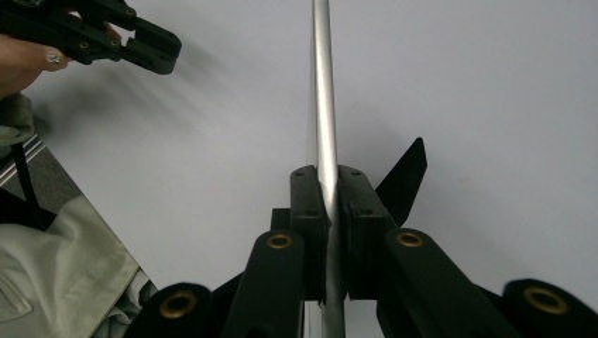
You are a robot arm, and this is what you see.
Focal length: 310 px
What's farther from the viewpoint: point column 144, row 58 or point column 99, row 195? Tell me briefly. That's point column 99, row 195.
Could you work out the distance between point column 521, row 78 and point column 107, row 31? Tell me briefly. Estimated: 15 inches.
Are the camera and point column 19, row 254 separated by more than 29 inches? nope
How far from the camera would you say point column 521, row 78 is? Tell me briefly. Roughly 11 inches from the viewpoint.
